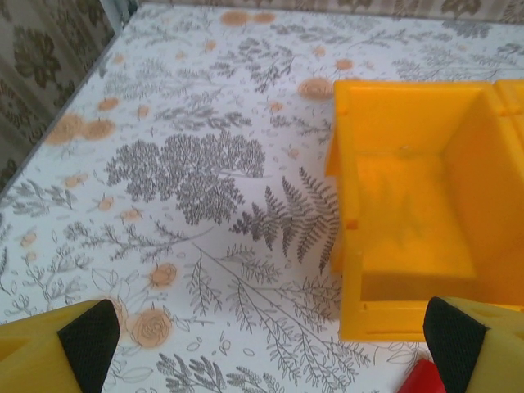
**gripper pushed 3 centimetres where it points... still short of the red lego seen at [422, 381]?**
Yes.

**The red lego seen at [422, 381] is the target. How far do I shift sideways and vertically to align? A rough figure will do. Spell it out.**
Right ten centimetres; down twelve centimetres.

